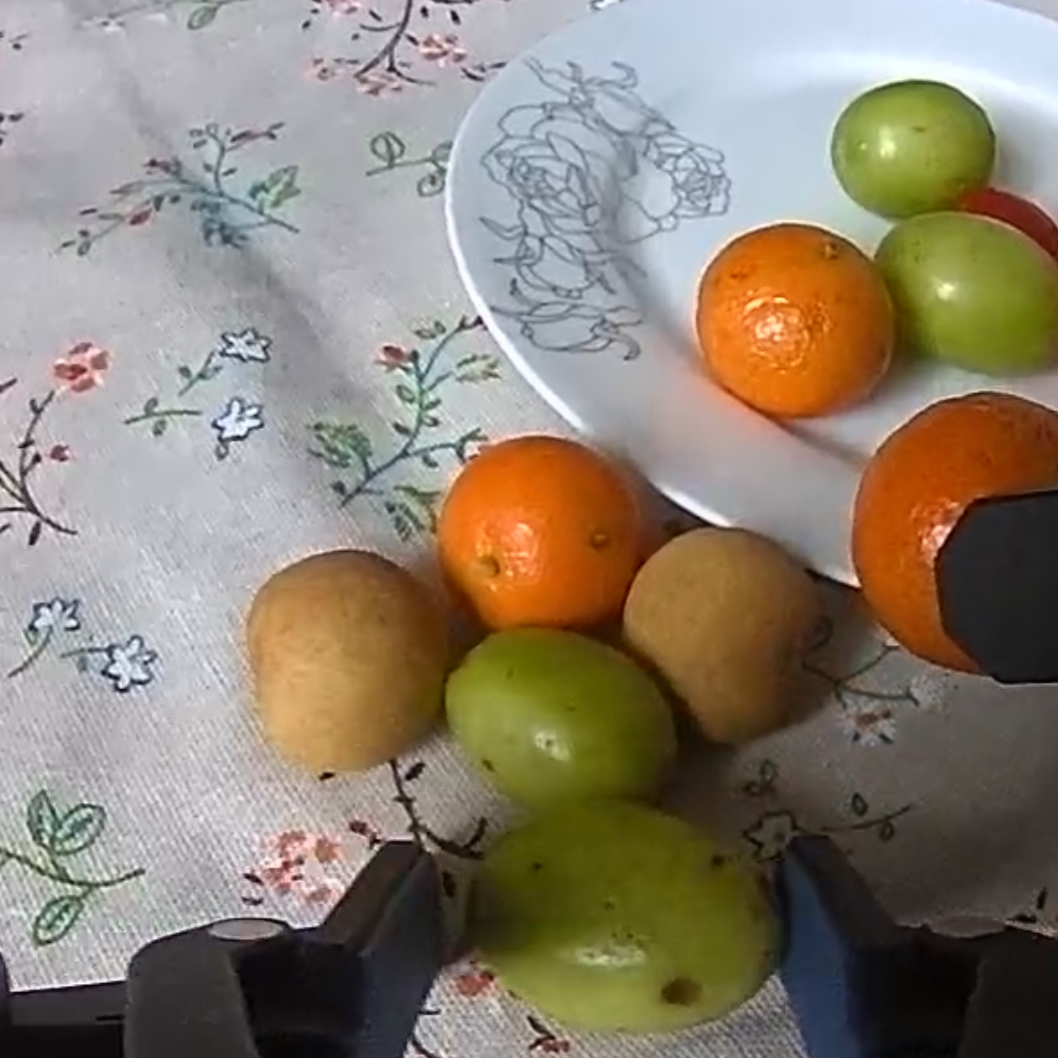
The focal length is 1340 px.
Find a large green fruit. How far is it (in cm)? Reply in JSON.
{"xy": [623, 915], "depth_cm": 14.9}
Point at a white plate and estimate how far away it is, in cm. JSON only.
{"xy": [721, 67], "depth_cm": 29.7}
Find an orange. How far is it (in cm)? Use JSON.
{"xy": [540, 533], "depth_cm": 18.4}
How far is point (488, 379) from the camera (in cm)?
23.4
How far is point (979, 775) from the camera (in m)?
0.189
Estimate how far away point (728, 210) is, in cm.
26.7
